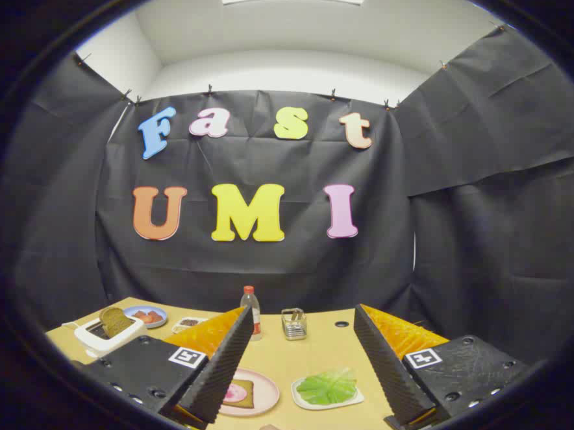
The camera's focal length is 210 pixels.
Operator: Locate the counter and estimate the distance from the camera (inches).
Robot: (x=319, y=353), 19.3 inches
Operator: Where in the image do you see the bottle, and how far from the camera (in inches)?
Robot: (x=249, y=298), 23.1 inches
